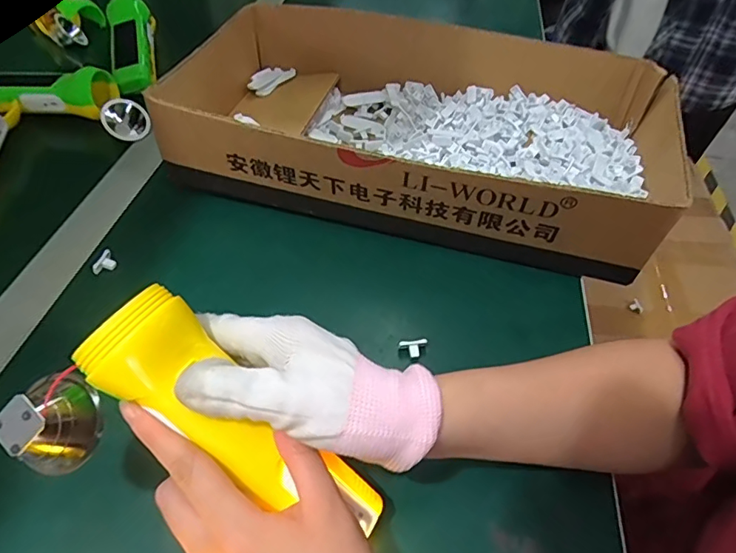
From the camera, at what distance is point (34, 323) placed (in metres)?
0.367

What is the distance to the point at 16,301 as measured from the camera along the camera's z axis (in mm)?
381

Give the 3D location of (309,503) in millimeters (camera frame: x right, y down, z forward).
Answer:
(-26, 101, 223)

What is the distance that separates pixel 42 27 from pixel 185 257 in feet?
1.610

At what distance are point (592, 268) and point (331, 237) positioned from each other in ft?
0.707

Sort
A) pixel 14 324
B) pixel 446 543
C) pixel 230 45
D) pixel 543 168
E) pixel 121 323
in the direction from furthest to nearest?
pixel 230 45 > pixel 543 168 > pixel 14 324 > pixel 446 543 > pixel 121 323

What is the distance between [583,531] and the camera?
0.913 ft

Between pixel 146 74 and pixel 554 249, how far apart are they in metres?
0.494

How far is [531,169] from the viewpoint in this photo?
43.5cm

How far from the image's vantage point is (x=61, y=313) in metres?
0.373

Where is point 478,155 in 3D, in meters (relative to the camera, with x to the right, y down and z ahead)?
(0.108, -0.119, 0.481)

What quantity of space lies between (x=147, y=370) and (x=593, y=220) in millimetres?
301

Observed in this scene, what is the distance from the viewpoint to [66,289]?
1.265 feet

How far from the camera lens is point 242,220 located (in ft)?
1.428

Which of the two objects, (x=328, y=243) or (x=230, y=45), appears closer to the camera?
(x=328, y=243)

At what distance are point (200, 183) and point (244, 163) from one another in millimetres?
60

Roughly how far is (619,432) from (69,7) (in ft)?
2.683

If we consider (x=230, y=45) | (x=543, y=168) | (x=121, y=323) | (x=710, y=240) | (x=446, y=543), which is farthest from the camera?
(x=710, y=240)

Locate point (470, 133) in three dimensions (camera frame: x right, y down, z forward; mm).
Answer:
(105, -146, 499)

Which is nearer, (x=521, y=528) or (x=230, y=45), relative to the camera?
(x=521, y=528)

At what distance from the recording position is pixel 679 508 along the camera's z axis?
32.5 centimetres

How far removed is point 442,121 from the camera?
51.3 centimetres

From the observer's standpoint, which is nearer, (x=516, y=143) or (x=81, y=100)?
(x=516, y=143)
